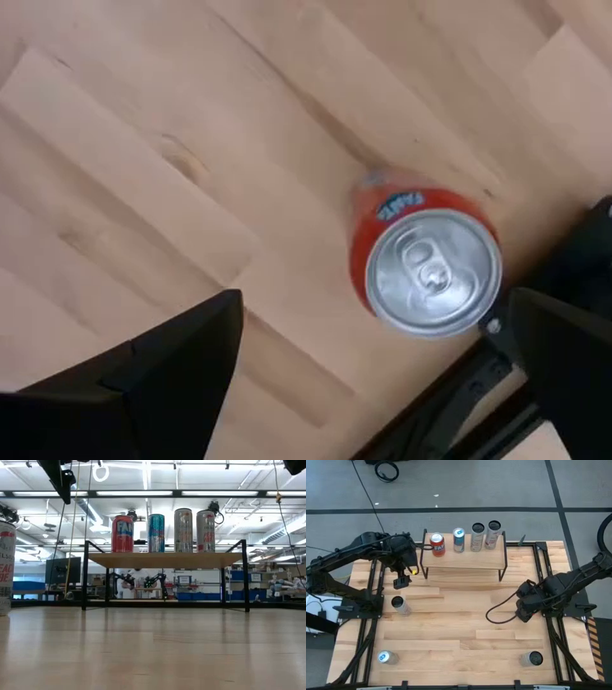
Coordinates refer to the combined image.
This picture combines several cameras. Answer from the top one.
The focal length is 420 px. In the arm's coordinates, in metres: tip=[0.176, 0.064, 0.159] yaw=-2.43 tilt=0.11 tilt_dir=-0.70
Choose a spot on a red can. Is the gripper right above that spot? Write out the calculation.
Red can: at (428, 261)
Going straight down, the gripper lands at: (371, 249)
Gap right in the image ≈ 0.021 m
Gap up in the image ≈ -0.005 m
Image right, in the arm's axes = (cos(yaw), sin(yaw)) = (cos(-2.43), sin(-2.43)) = (-0.757, -0.653)
Image up, in the arm's axes = (-sin(yaw), cos(yaw)) = (0.653, -0.757)
Move = gap right × image right + gap up × image up = 0.021 × (-0.757, -0.653) + (-0.005) × (0.653, -0.757) = (-0.019, -0.010) m
New position = tip + move = (0.176, 0.064) + (-0.019, -0.010) = (0.157, 0.054) m
Distance to move = √((-0.019)² + (-0.010)²) = 0.021 m
Lined up (within 0.02 m)? 0.021 ≥ 0.02, so no
